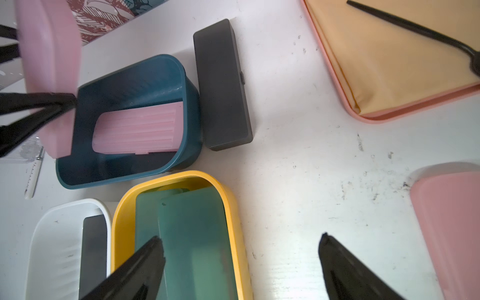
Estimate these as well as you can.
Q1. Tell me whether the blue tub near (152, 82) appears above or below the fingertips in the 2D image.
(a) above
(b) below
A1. (a) above

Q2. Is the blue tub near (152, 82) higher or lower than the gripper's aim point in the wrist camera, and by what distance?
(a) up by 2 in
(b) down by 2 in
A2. (a) up by 2 in

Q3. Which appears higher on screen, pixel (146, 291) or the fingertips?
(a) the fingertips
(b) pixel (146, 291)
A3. (a) the fingertips

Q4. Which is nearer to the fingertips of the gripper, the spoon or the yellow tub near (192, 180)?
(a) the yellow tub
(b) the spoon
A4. (a) the yellow tub

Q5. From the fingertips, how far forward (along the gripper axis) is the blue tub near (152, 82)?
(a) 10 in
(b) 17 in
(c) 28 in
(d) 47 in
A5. (a) 10 in

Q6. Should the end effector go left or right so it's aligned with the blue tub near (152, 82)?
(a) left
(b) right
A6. (a) left

